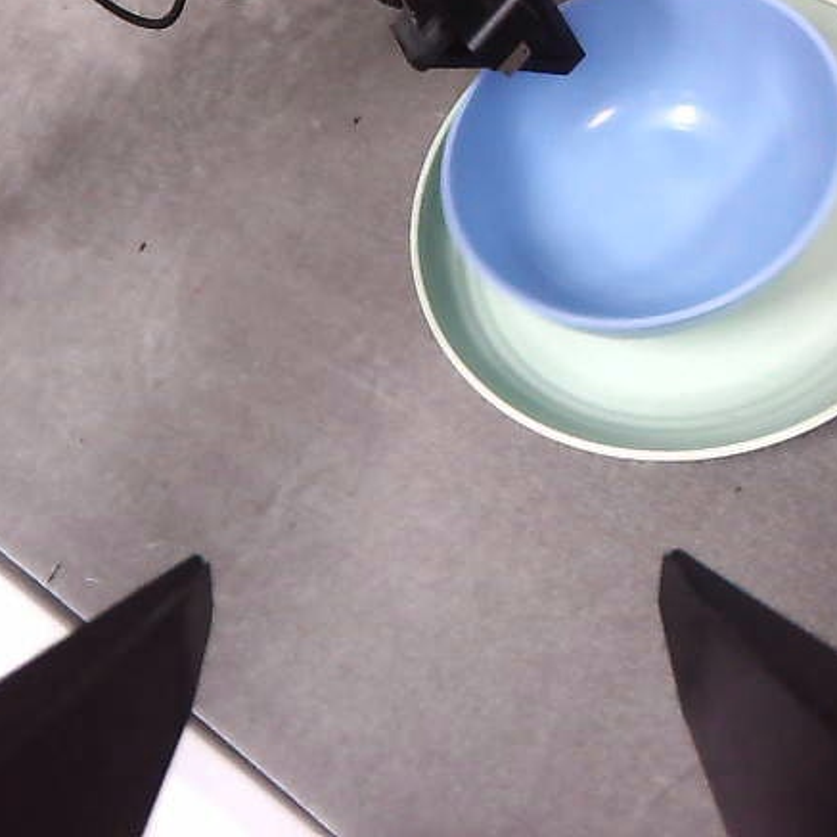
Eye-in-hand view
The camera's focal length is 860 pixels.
Operator: Looking at this image, would you say the green plate at [765, 378] sits to the right of the gripper? Reply YES or NO.
Robot: YES
Operator: Gripper fixed: must the blue bowl at [648, 148] move left to align with it? Reply YES or NO.
Robot: YES
Operator: With the green plate at [765, 378] as the fixed target, is the blue bowl at [648, 148] moved down or up in the image?
Robot: down
Operator: Is advancing the gripper 0.4 m too little to take its fingertips up to the green plate at [765, 378]? Reply YES or NO.
Robot: NO
